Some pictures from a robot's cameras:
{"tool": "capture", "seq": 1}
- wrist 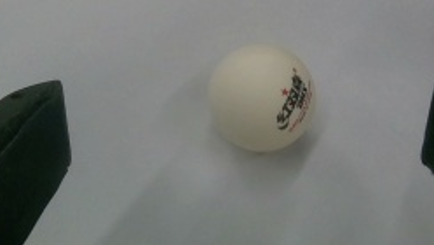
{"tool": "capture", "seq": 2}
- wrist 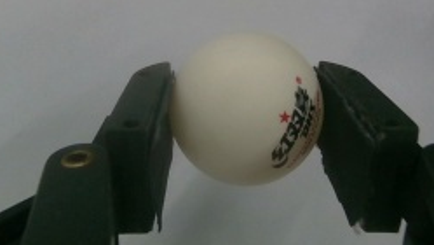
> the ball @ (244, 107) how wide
0.032 metres
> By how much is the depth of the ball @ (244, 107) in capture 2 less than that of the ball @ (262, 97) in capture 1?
0.054 metres
